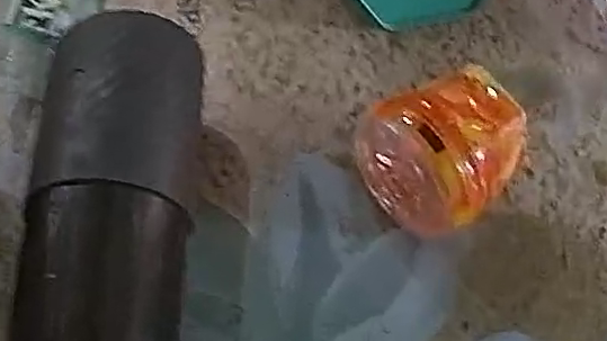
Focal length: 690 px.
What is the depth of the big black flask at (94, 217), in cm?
28.2
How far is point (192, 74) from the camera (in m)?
0.309
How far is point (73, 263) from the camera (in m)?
0.256
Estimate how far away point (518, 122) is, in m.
0.270
